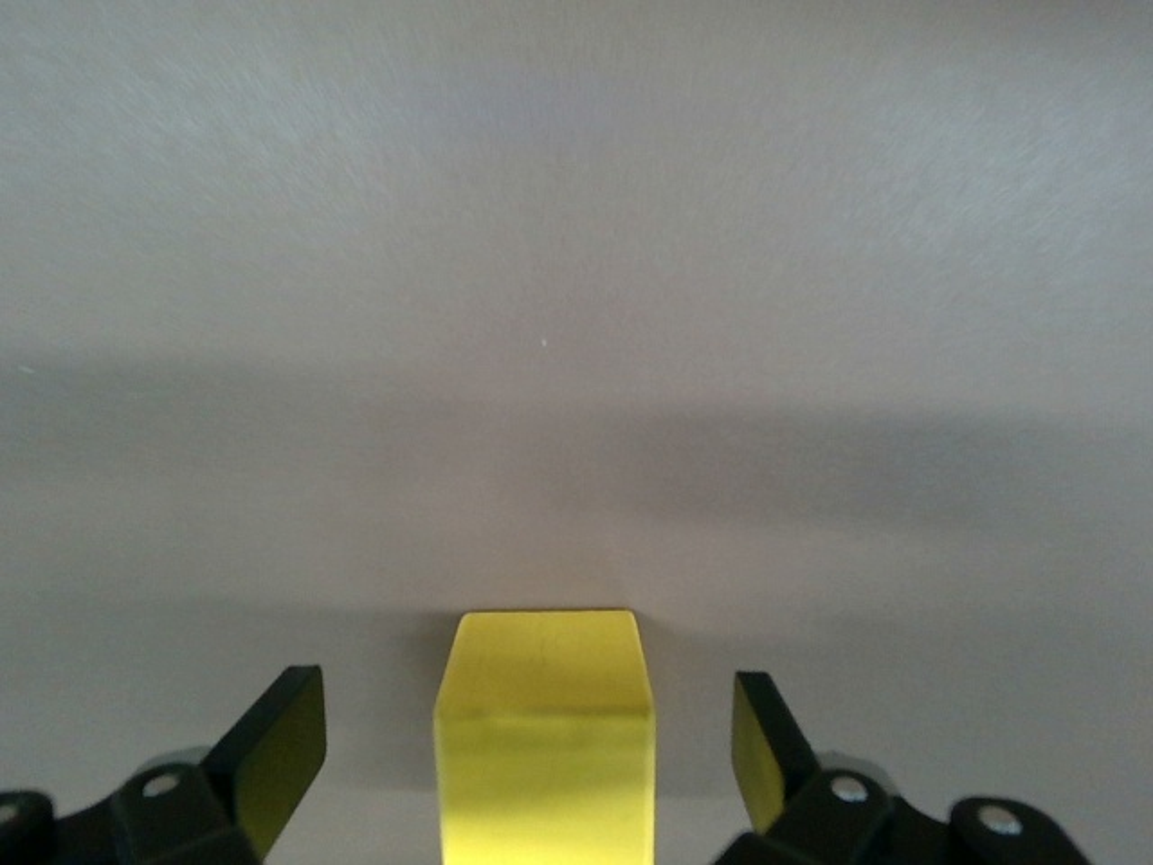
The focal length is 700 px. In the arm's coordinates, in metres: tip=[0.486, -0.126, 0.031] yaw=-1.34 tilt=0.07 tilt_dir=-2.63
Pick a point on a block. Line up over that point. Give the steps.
Block: at (546, 719)
Spot straight below the gripper: (535, 689)
Gap right in the picture: about 0.003 m
Gap up in the picture: about -0.002 m
Picture right, in the arm's axes = (cos(yaw), sin(yaw)) = (cos(-1.34), sin(-1.34)) = (0.229, -0.973)
Picture up, in the arm's axes = (-sin(yaw), cos(yaw)) = (0.973, 0.229)
Move = gap right * picture right + gap up * picture up = 0.003 * (0.229, -0.973) + (-0.002) * (0.973, 0.229) = (-0.001, -0.003) m
Goal = tip + move = (0.486, -0.126) + (-0.001, -0.003) = (0.485, -0.129) m
Length of the move = sqrt((-0.001)^2 + (-0.003)^2) = 0.003 m
Already lined up (within 0.02 m)? 0.003 < 0.02, so yes
